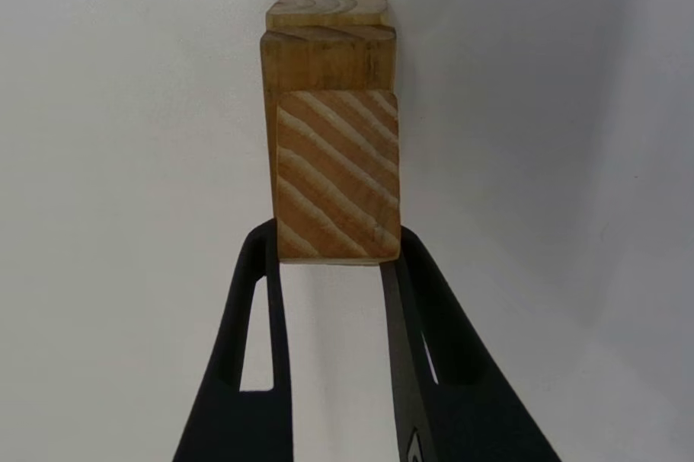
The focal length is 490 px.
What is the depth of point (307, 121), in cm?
9.5
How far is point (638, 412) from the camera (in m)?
0.210
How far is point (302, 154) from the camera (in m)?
0.096
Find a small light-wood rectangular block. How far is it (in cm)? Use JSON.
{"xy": [337, 145], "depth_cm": 9.5}
